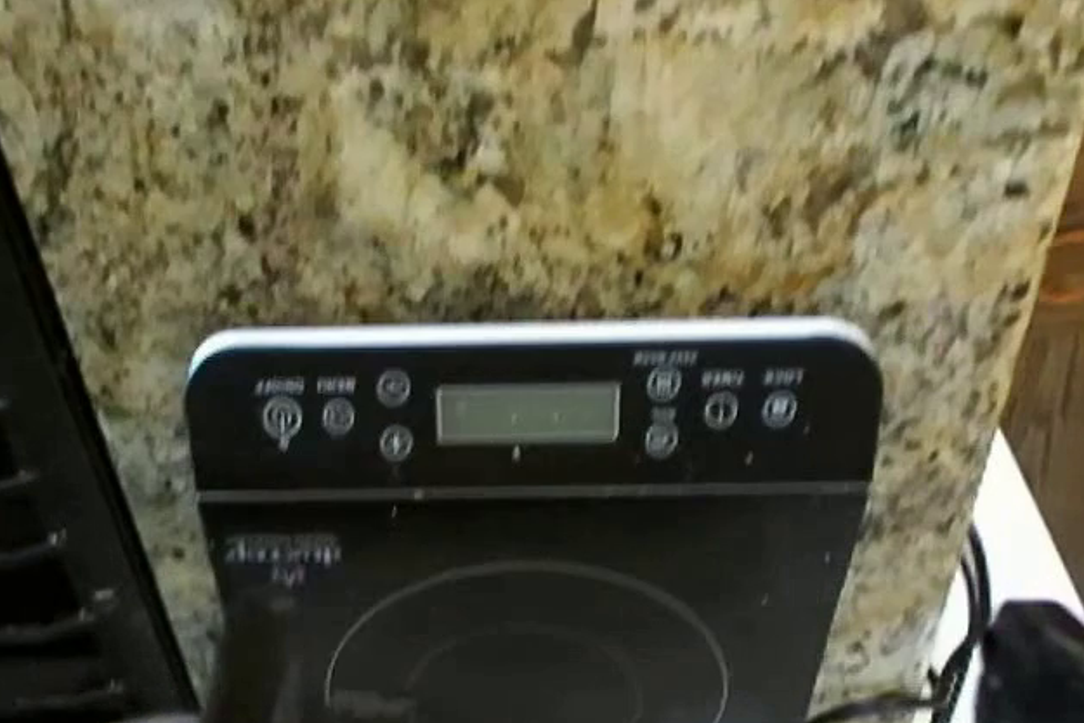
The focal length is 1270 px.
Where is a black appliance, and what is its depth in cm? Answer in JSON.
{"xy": [543, 505], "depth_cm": 55.3}
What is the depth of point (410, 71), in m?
0.488
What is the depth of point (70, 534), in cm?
63.3
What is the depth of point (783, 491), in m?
0.543
